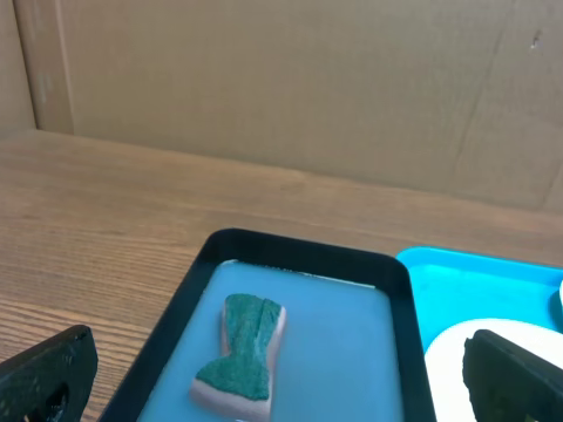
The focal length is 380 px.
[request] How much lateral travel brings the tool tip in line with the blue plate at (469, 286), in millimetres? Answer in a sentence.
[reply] To be in line with the blue plate at (469, 286), the fingertips should slide 195 millimetres to the right.
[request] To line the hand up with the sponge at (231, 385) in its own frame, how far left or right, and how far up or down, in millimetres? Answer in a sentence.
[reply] The in-plane displacement from the gripper axis to the sponge at (231, 385) amounts to 31 millimetres to the left and 132 millimetres down.
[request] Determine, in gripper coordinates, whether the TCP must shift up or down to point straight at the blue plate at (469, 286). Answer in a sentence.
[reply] For pointing at the blue plate at (469, 286), the required vertical shift in the tool frame is down.
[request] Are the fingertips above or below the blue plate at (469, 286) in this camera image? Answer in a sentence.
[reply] The fingertips appear below the blue plate at (469, 286) in the camera image.
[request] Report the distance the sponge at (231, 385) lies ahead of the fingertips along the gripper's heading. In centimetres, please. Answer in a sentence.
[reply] For the fingertips to be even with the sponge at (231, 385), the arm must advance 9.7 centimetres.
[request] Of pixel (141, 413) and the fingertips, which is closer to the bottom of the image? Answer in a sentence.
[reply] Pixel (141, 413) is closer to the bottom edge than the fingertips.
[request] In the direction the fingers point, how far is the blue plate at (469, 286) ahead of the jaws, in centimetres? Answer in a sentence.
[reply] Along where the gripper points, the separation between its tips and the blue plate at (469, 286) is 25.0 centimetres.
